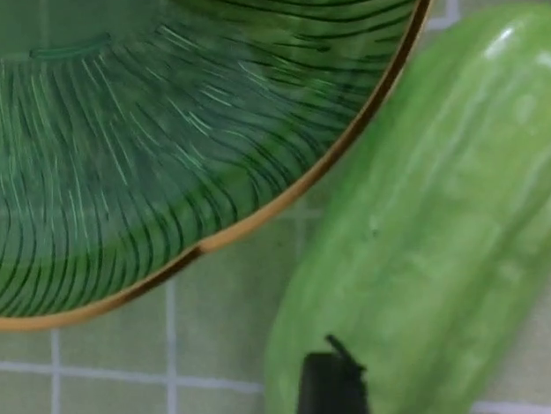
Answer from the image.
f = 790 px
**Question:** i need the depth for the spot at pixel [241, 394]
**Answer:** 23.4 centimetres.

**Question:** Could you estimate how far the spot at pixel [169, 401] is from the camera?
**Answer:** 24.1 centimetres.

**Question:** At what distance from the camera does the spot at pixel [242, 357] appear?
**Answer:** 23.4 centimetres.

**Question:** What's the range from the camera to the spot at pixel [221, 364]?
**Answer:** 23.6 centimetres.

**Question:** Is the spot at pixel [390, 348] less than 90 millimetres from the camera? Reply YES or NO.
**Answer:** NO.

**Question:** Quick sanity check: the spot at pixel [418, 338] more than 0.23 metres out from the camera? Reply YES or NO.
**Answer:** NO.

